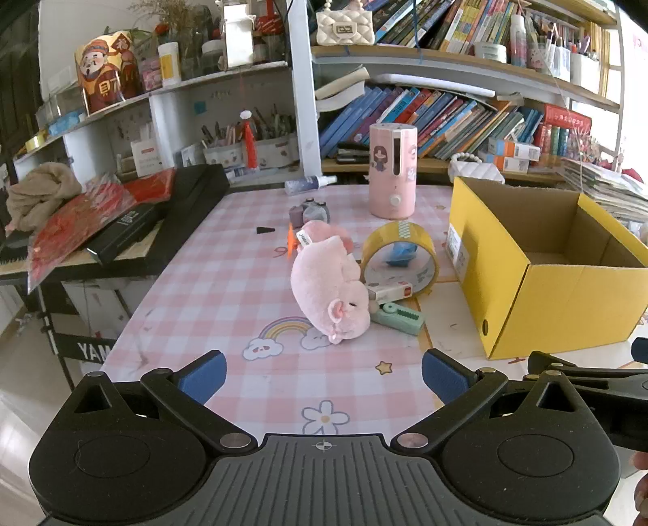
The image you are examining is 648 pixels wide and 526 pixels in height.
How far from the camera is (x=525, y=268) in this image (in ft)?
0.67

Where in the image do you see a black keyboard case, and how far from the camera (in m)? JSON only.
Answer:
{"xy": [125, 229], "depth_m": 0.471}

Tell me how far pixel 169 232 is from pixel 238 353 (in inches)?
12.93

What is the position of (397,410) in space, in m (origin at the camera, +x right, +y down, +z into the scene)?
(0.062, 0.114, 0.239)

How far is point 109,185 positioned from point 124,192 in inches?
4.62

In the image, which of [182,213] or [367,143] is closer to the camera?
[182,213]

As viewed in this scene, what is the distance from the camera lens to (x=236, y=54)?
1.526 feet

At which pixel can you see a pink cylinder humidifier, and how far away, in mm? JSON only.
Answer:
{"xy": [391, 170], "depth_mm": 469}

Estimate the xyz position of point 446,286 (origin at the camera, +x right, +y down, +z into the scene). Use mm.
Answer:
(154, 10, 367)

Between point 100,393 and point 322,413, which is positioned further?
point 322,413

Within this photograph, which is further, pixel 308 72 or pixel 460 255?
pixel 308 72

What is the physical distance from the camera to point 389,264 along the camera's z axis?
41.3 centimetres

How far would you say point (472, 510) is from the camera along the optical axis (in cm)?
3.7

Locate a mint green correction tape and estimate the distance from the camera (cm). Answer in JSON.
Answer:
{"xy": [399, 318], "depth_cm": 30.7}

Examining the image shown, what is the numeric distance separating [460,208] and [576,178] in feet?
1.64

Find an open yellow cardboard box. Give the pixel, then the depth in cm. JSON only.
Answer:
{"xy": [567, 299], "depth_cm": 22.0}

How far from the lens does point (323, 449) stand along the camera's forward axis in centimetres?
5.7

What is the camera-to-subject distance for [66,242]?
1.658 ft

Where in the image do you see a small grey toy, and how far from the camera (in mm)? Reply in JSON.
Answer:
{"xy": [309, 213], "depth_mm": 488}

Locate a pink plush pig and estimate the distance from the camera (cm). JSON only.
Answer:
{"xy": [328, 283], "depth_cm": 29.3}

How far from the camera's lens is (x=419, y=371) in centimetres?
27.0

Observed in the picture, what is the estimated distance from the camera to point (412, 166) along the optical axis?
47.6cm

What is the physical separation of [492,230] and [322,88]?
0.55 meters
